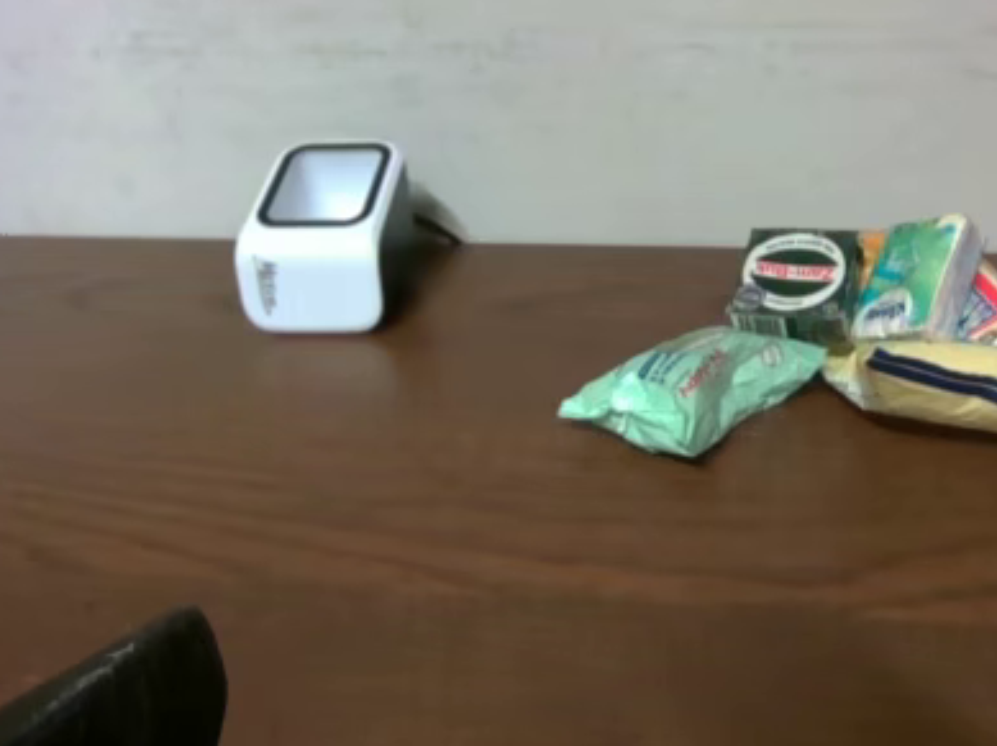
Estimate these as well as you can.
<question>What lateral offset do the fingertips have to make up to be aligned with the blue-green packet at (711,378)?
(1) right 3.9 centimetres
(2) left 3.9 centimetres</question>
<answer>1</answer>
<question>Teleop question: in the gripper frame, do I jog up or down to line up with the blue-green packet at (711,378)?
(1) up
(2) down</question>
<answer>2</answer>
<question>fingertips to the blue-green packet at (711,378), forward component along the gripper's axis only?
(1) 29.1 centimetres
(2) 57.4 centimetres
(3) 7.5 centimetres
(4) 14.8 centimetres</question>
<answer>1</answer>
